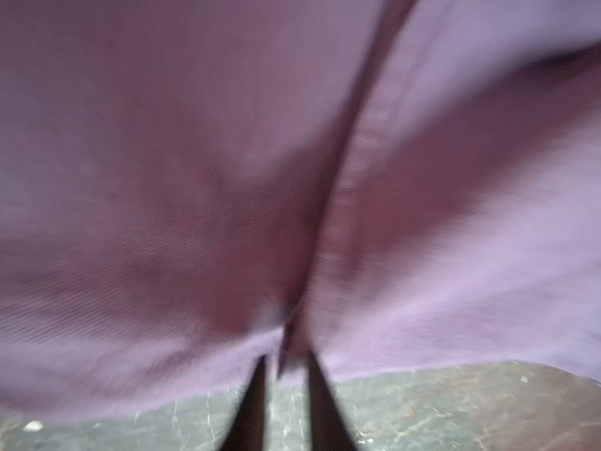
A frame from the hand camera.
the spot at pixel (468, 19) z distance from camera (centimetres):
9.3
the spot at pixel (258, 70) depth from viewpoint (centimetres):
9.1
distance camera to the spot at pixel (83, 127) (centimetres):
8.0
